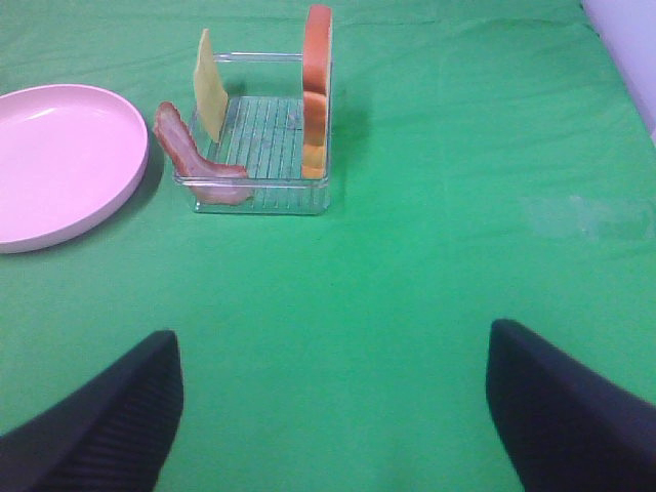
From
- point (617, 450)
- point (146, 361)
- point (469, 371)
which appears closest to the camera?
point (617, 450)

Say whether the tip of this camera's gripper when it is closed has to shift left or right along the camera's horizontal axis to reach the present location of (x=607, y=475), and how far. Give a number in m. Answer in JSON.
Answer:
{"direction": "right", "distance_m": 0.040}

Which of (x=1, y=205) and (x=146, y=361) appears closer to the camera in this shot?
(x=146, y=361)

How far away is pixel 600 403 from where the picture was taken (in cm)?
8.2

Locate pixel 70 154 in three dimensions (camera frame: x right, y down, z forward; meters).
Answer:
(-0.251, -0.072, 0.504)

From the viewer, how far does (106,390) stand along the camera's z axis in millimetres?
89

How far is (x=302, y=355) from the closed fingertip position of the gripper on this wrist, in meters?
0.270

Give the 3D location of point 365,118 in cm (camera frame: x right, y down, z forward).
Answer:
(4.1, -11.9, 55.8)

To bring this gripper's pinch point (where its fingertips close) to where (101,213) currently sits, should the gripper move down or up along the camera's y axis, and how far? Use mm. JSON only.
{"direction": "up", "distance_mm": 44}

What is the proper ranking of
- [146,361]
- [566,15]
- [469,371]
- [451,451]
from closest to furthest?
1. [146,361]
2. [451,451]
3. [469,371]
4. [566,15]

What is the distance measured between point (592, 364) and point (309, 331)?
20.9 centimetres

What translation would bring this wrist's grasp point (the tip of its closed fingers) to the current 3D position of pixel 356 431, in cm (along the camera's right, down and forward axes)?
(1.9, 10.6, 22.7)

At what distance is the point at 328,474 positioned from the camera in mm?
331

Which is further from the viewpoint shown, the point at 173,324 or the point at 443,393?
the point at 173,324

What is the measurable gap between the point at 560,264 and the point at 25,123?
53.5cm

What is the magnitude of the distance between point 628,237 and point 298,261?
29.0 cm

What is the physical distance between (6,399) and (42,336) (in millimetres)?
49

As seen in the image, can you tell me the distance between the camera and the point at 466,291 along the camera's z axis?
41.8 centimetres

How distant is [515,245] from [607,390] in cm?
38.1

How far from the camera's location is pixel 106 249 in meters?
0.443

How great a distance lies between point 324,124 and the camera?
0.445 m

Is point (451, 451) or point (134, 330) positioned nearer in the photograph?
point (451, 451)

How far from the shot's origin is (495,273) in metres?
0.430

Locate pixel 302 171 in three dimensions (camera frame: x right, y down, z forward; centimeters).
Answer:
(-2.4, -5.4, 49.0)

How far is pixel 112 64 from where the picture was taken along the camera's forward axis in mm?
616

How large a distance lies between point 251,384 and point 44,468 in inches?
12.31

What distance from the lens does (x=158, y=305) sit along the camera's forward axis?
1.339 feet
